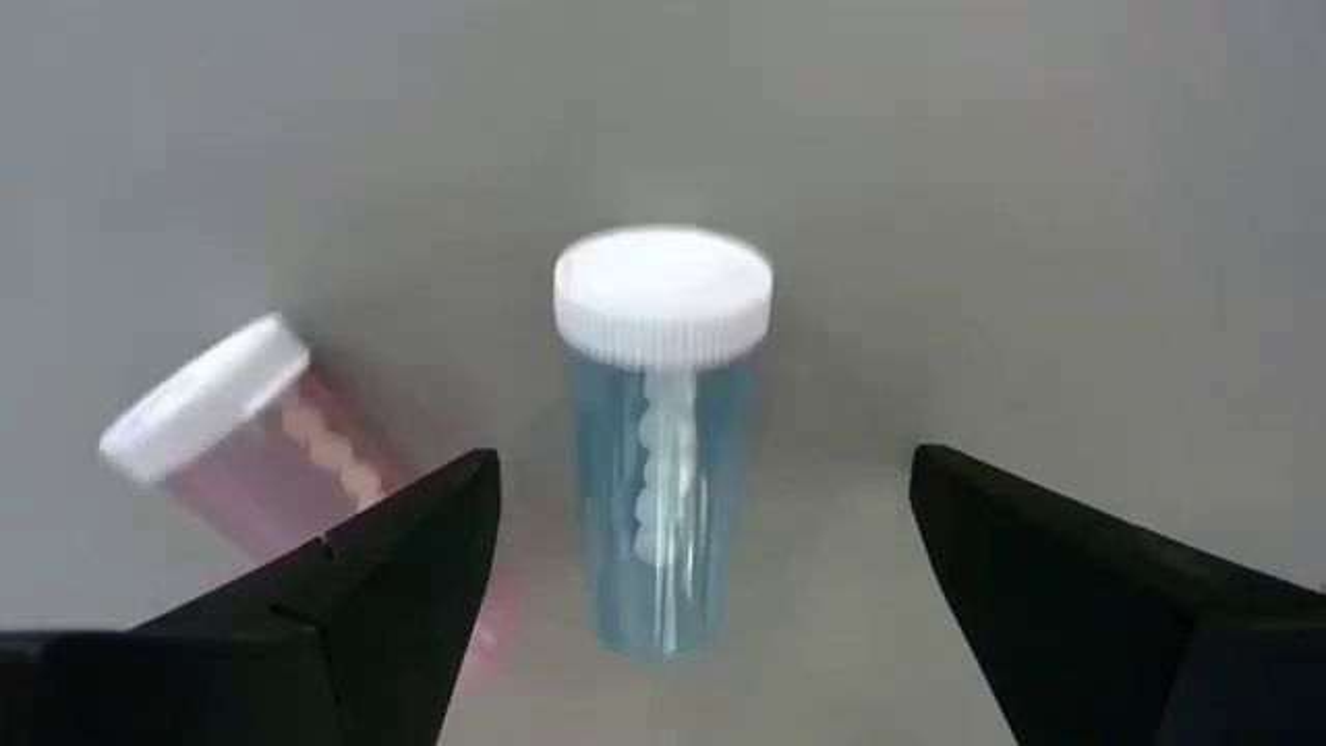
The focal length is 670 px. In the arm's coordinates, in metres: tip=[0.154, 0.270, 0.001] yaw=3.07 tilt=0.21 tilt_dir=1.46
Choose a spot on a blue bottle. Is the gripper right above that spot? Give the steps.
Blue bottle: at (659, 440)
Spot straight below the gripper: (723, 482)
Gap right in the image ≈ -0.010 m
Gap up in the image ≈ 0.015 m
Image right, in the arm's axes = (cos(yaw), sin(yaw)) = (cos(3.07), sin(3.07)) = (-0.997, 0.072)
Image up, in the arm's axes = (-sin(yaw), cos(yaw)) = (-0.072, -0.997)
Move = gap right * image right + gap up * image up = -0.010 * (-0.997, 0.072) + 0.015 * (-0.072, -0.997) = (0.009, -0.016) m
New position = tip + move = (0.154, 0.270) + (0.009, -0.016) = (0.163, 0.254) m
Length of the move = sqrt(0.009^2 + (-0.016)^2) = 0.018 m
Lined up (within 0.02 m)? 0.018 < 0.02, so yes
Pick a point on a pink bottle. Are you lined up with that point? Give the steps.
Pink bottle: at (270, 448)
Spot straight below the gripper: (723, 482)
Gap right in the image ≈ -0.063 m
Gap up in the image ≈ 0.017 m
Image right, in the arm's axes = (cos(yaw), sin(yaw)) = (cos(3.07), sin(3.07)) = (-0.997, 0.072)
Image up, in the arm's axes = (-sin(yaw), cos(yaw)) = (-0.072, -0.997)
Move = gap right * image right + gap up * image up = -0.063 * (-0.997, 0.072) + 0.017 * (-0.072, -0.997) = (0.062, -0.021) m
New position = tip + move = (0.154, 0.270) + (0.062, -0.021) = (0.216, 0.249) m
Length of the move = sqrt(0.062^2 + (-0.021)^2) = 0.065 m
Lined up (within 0.02 m)? 0.065 >= 0.02, so no
